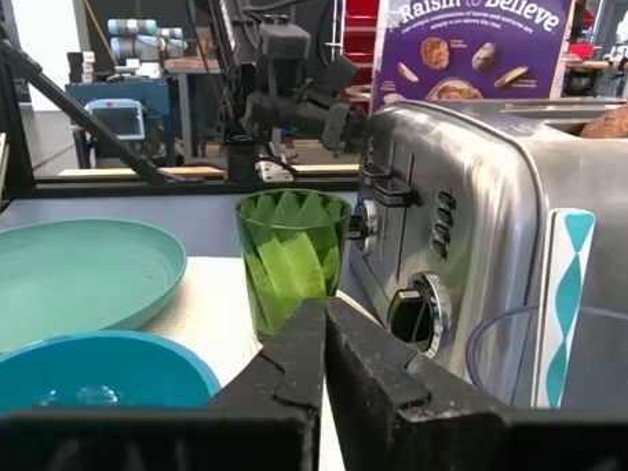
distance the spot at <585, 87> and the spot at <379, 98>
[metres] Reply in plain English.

The direct distance between the spot at <585, 87> and the spot at <379, 98> works out to 3.766 m.

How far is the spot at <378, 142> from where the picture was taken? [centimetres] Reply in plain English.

In this image, the depth of the spot at <378, 142> is roughly 38.2 cm.

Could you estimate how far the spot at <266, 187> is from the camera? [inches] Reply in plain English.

From where the picture was taken, the spot at <266, 187> is about 28.8 in away.

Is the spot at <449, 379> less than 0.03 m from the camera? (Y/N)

N.

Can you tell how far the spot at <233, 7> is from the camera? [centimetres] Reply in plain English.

The estimated depth of the spot at <233, 7> from the camera is 62.6 cm.

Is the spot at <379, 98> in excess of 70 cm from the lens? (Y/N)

N.

